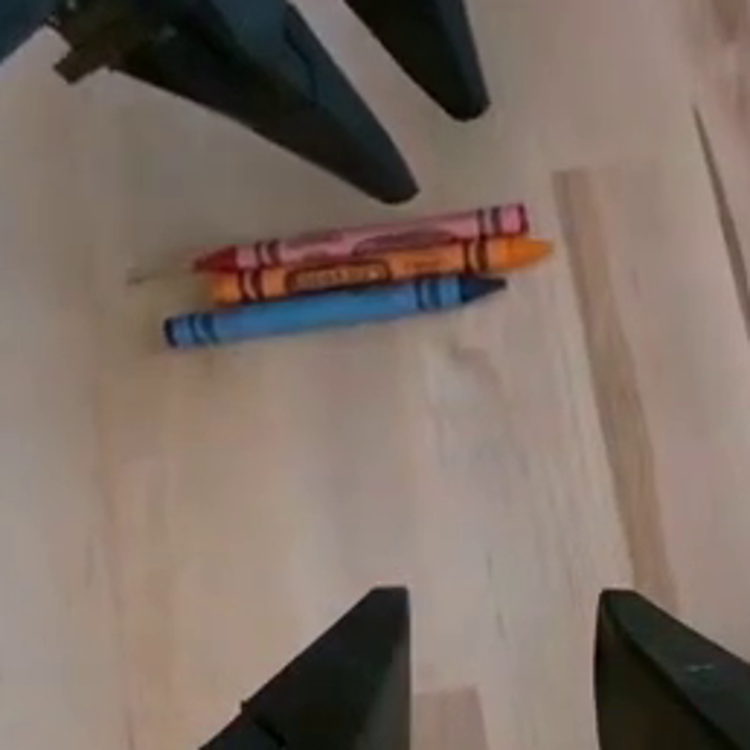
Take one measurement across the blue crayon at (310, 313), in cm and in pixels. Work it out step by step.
Actual size ≈ 9.1 cm
Edges: (164, 334), (503, 286)
Size in pixels = √((503 - 164)² + (334 - 286)²) = 342 px
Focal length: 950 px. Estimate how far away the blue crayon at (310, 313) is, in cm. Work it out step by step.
Distance = focal length · actual size / size in pixels = 950 · 9.1 / 342 = 25.3 cm
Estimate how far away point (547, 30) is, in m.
0.274
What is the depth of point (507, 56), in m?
0.273
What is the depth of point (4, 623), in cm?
24.5
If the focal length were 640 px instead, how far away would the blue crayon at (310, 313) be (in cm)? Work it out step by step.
Distance = focal length · actual size / size in pixels = 640 · 9.1 / 342 = 17.0 cm
